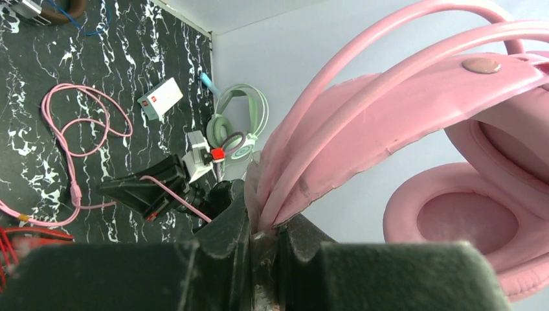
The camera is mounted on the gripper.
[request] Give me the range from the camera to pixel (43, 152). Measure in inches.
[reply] 17.8
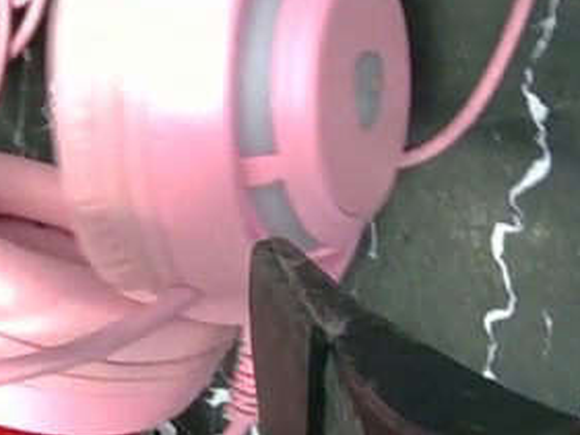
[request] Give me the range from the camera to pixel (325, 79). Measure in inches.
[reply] 6.7
